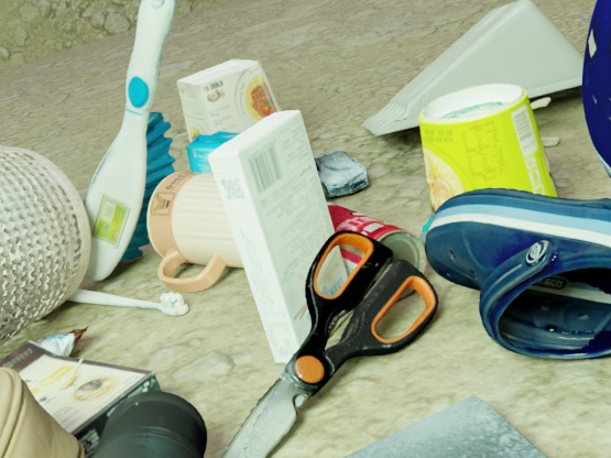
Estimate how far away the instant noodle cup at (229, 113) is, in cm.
110.5
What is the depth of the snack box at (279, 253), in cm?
69.5
